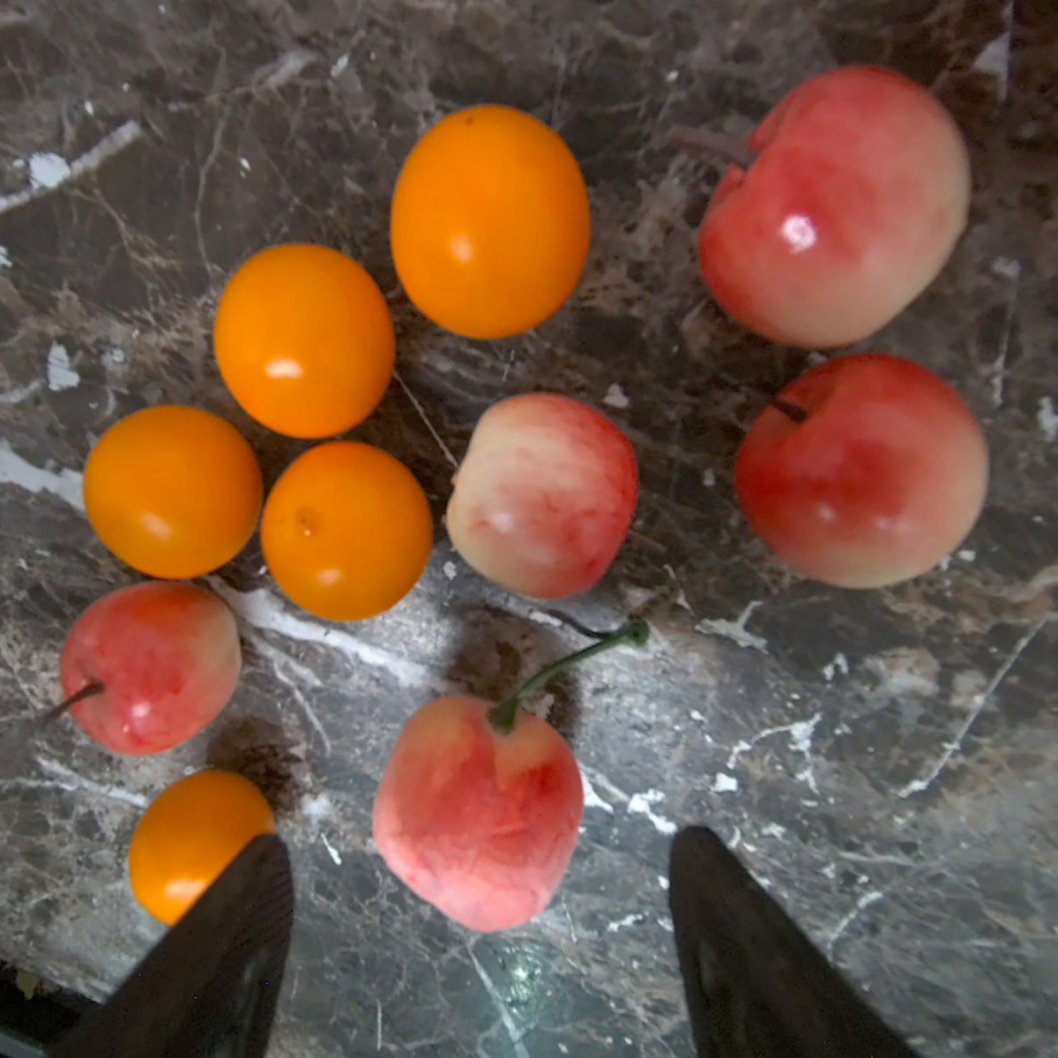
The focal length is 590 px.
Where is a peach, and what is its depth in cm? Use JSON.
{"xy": [546, 479], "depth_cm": 9.5}
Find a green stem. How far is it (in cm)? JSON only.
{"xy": [634, 633], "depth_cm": 13.2}
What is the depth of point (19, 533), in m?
0.154
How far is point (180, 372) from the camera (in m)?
0.135
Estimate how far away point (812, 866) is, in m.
0.142
